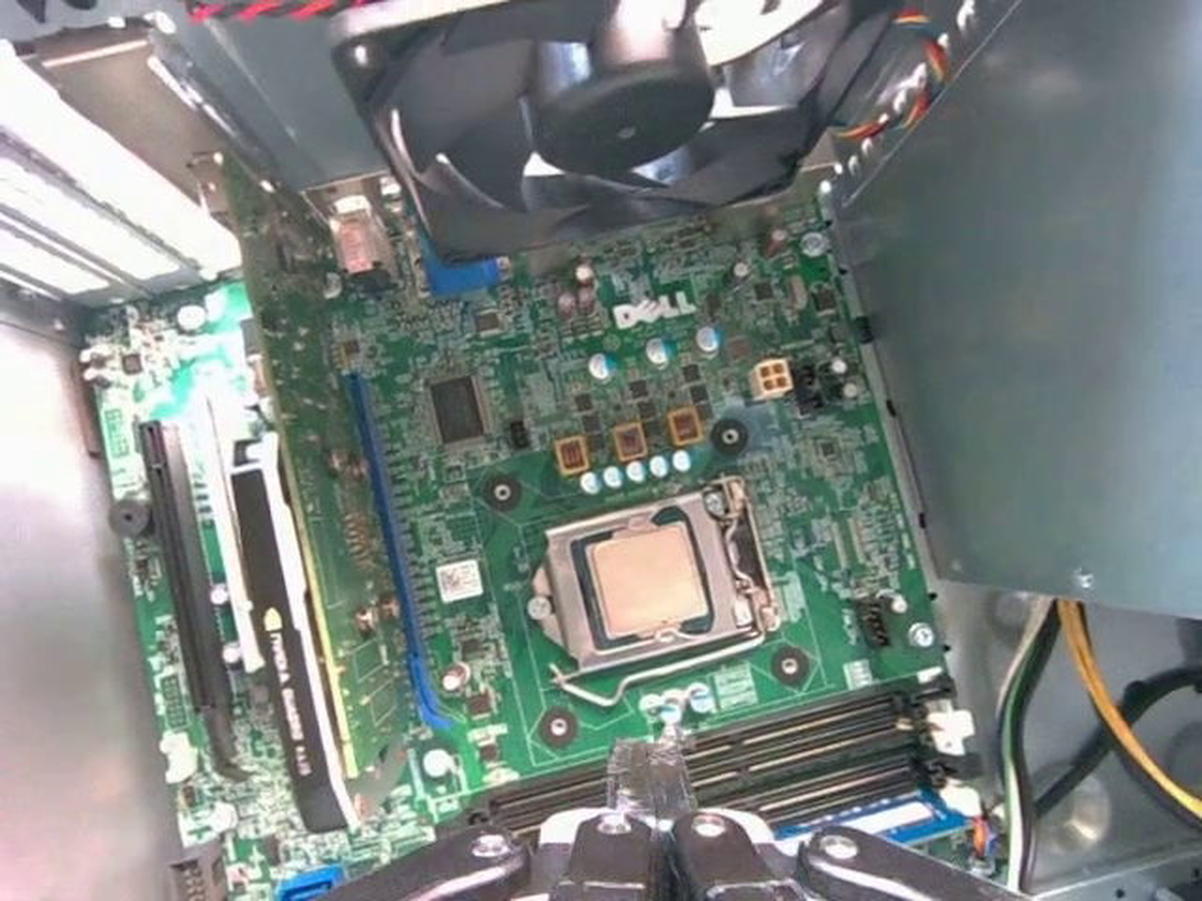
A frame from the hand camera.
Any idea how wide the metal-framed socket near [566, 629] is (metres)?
0.047 metres
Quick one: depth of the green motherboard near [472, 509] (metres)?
0.237 metres
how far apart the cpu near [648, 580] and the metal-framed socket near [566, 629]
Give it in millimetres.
30 millimetres
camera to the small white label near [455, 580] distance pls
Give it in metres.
0.235 metres
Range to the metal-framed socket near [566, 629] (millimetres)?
232 millimetres
